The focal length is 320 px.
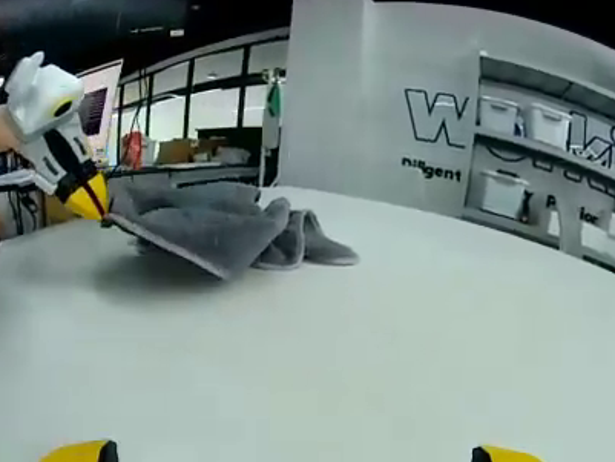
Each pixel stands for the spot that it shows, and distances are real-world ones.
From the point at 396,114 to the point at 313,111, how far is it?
74.6 centimetres

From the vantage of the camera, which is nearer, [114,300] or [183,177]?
[114,300]

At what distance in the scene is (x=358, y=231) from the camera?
63.8 cm

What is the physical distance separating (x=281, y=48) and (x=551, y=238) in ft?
11.28

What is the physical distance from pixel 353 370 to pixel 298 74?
3099 millimetres

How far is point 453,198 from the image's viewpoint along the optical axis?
8.559 feet

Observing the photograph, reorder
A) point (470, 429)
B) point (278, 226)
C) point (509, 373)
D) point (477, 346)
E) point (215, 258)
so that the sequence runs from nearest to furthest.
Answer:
point (470, 429)
point (509, 373)
point (477, 346)
point (215, 258)
point (278, 226)

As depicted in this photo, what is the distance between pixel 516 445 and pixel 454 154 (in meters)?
2.79

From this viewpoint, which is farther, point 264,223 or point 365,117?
point 365,117

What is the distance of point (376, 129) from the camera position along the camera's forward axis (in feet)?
9.25

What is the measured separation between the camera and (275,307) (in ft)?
0.95

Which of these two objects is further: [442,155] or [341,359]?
[442,155]

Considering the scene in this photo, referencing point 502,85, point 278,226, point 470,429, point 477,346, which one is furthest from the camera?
point 502,85

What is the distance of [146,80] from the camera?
466.1 cm

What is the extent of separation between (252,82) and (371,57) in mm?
1728

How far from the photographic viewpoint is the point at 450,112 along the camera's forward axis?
250.3 centimetres

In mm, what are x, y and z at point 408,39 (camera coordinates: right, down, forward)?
(927, -1831, 2532)

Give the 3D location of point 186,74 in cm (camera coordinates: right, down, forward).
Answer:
(-175.8, -245.3, 425.9)

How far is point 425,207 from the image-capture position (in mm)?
2742

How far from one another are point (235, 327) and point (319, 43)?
308.3 cm

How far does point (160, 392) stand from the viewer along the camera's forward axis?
0.543 feet

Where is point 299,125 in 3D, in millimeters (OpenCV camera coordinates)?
(-65, -1008, 2948)

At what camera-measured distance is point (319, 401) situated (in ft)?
0.57
